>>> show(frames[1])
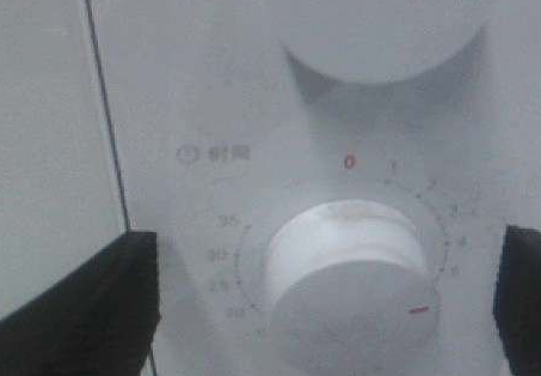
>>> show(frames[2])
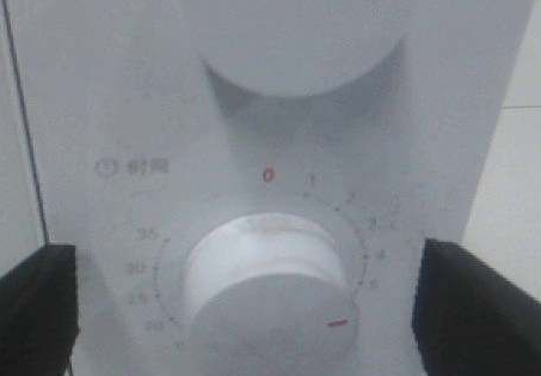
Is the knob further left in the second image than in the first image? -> yes
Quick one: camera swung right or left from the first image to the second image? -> right
